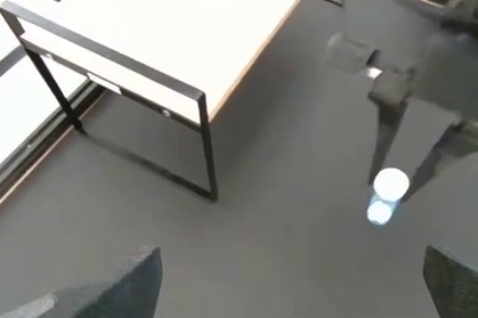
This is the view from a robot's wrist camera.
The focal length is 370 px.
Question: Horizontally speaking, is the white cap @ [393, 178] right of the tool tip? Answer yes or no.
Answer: Yes

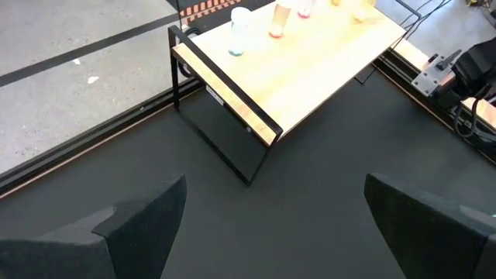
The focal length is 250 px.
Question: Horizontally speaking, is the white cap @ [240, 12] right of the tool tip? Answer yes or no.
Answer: No

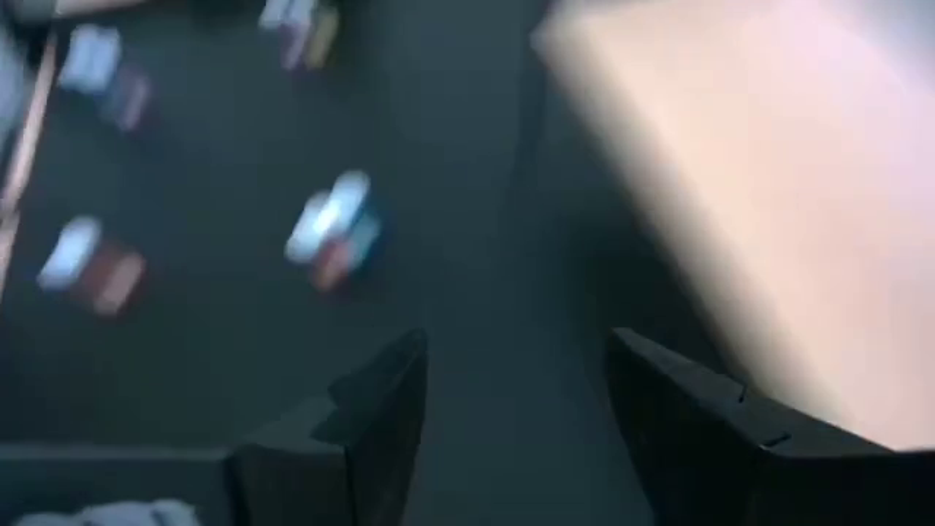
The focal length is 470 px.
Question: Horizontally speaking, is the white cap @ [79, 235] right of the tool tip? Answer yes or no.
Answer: No

